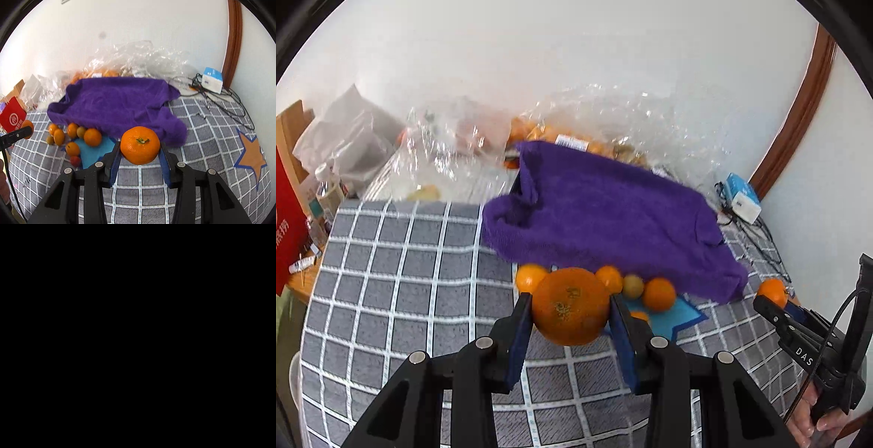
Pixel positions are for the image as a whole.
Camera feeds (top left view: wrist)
(1) Measure the width of the tangerine at (140, 145) from the image.
Solution: 0.039 metres
(2) i need the depth for the purple towel at (117, 107)
Solution: 0.284 metres
(3) What's the distance between the white-blue box at (212, 79) and the purple towel at (117, 107)?
Solution: 0.356 metres
